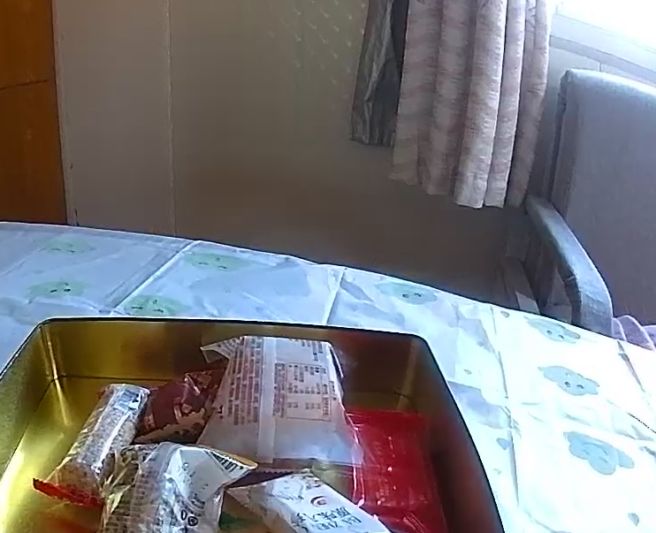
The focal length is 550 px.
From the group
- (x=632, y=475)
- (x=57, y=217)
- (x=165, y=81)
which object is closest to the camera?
(x=632, y=475)

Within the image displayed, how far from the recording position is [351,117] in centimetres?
140.3

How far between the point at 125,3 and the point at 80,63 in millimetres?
250

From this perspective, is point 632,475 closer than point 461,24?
Yes

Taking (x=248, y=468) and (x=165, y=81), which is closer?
(x=248, y=468)

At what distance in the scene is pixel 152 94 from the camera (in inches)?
59.42

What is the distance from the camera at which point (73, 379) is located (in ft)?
1.17

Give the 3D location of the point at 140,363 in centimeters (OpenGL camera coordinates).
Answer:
(-13.1, -6.7, -36.1)

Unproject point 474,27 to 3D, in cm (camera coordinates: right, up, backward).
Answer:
(32.5, 50.7, -103.7)

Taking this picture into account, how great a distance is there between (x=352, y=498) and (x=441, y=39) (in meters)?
1.03

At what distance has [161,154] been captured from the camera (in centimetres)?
157.2

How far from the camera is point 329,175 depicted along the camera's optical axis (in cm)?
148.6

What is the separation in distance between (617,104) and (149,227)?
1377mm

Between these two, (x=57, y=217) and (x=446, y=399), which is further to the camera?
(x=57, y=217)

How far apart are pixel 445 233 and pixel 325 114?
44.2cm

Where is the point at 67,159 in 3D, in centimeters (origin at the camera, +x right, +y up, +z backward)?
(-83.0, 39.2, -164.3)

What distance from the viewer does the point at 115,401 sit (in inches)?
11.66

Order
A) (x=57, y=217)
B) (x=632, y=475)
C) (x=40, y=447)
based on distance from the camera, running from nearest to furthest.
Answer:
(x=40, y=447) → (x=632, y=475) → (x=57, y=217)

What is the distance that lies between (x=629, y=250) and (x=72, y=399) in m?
1.13

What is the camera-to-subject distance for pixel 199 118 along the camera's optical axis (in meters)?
1.51

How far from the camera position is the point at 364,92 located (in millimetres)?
1343

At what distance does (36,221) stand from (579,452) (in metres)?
1.65

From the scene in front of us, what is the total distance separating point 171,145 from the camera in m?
1.56
